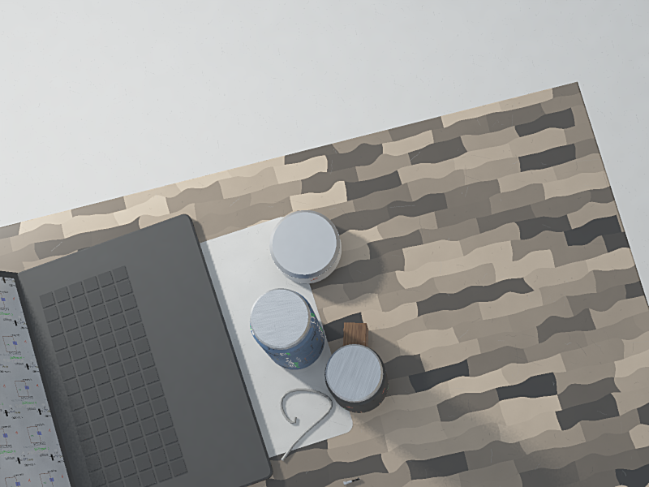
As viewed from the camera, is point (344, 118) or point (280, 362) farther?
point (344, 118)

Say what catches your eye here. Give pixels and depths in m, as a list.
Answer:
- laptop (123,371): 1.375 m

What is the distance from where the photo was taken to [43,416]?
134.7cm

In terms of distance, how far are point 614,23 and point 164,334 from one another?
137.6 centimetres

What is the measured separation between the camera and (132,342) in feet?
4.536

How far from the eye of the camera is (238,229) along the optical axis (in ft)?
4.656

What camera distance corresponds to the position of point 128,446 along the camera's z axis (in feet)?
4.429

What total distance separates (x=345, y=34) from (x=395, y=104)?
0.621 feet

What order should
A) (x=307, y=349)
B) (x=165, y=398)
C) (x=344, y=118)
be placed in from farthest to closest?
(x=344, y=118) → (x=165, y=398) → (x=307, y=349)

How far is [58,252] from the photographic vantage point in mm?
1433

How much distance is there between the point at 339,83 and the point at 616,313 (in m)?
1.154

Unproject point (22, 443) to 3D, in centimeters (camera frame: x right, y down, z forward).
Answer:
(-34.2, 22.6, 129.7)

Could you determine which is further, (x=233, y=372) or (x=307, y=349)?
(x=233, y=372)

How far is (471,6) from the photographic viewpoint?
2396 mm

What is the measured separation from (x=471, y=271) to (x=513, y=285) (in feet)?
0.170

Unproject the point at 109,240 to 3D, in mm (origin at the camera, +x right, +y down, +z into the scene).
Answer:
(-265, -4, 1419)

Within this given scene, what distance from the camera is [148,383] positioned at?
4.488 feet

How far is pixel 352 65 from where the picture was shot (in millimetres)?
2387
